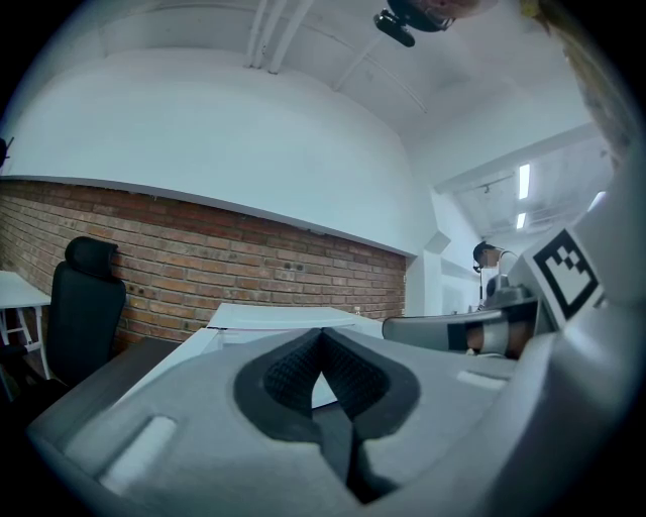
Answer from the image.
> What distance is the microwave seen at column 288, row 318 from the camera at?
37.5 cm
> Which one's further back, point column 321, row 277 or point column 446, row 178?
point column 446, row 178
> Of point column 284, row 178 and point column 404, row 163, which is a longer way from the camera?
point column 404, row 163
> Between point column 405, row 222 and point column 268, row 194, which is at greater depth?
point column 405, row 222
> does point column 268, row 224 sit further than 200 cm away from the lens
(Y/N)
N
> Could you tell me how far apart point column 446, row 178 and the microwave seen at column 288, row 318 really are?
181.5 cm
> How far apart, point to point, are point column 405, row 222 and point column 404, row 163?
84.0 cm
